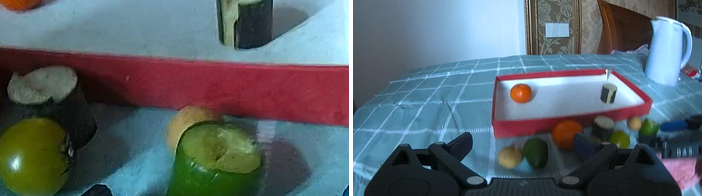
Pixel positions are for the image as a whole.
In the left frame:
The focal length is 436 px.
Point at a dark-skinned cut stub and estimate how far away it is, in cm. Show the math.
Pixel: (244, 13)
Opposite edges: (217, 14), (273, 14)
Span in pixels = 273 - 217 = 56 px
Real span ~ 3.4 cm
Distance = focal length * real span / span in pixels = 436 * 3.4 / 56 = 26.5 cm
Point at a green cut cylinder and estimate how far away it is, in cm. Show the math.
Pixel: (213, 186)
Opposite edges: (170, 171), (262, 176)
Span in pixels = sqrt((262 - 170)**2 + (176 - 171)**2) = 92 px
Real span ~ 3.3 cm
Distance = focal length * real span / span in pixels = 436 * 3.3 / 92 = 15.6 cm
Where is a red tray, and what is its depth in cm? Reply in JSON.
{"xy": [139, 82], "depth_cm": 20.8}
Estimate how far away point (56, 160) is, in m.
0.163
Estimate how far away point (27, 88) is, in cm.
18.8
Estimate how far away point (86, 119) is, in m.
0.200
